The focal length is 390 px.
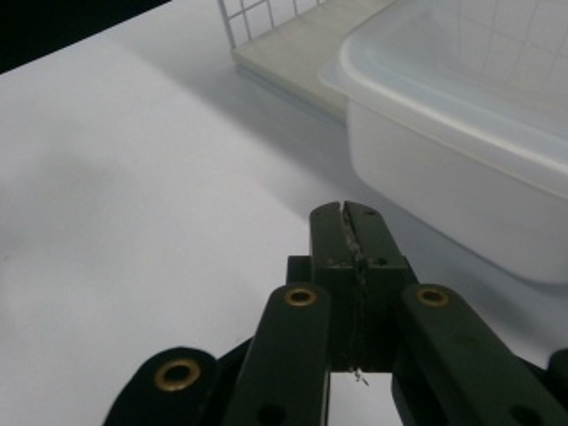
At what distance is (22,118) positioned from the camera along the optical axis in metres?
0.312

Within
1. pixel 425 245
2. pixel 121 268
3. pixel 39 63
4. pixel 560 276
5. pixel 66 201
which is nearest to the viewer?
pixel 560 276

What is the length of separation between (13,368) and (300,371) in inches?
7.12

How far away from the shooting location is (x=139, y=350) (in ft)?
0.571

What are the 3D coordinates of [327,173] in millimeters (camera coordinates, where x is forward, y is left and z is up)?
(222, -25, 23)

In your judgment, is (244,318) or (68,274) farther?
(68,274)

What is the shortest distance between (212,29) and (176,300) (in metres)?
0.275

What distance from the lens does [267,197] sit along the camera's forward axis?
0.217 meters

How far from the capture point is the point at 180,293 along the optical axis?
188mm

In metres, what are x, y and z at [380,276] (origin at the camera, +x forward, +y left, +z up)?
(0.077, -0.020, -0.013)

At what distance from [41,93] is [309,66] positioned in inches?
9.00

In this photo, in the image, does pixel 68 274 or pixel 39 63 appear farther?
pixel 39 63

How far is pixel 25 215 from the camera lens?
0.793 ft

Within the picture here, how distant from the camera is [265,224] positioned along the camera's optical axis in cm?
20.6

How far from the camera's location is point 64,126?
11.62 inches

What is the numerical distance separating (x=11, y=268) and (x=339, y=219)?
0.649 feet

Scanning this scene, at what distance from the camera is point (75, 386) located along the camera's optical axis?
16.9cm
